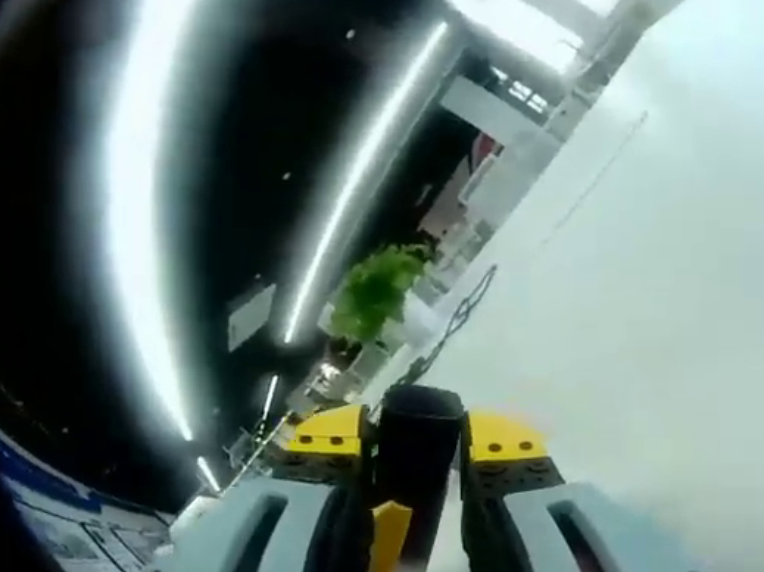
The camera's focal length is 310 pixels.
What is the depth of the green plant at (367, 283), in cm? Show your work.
Actual size ≈ 19.2 cm
Opposite edges: (346, 273), (404, 301)
Size in the image = √((404 - 346)² + (301 - 273)²) = 64 px
Depth = focal length · actual size / size in the image = 310 · 19.2 / 64 = 93.0 cm
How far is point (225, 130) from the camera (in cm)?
180.7
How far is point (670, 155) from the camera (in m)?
0.214
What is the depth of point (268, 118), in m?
2.114
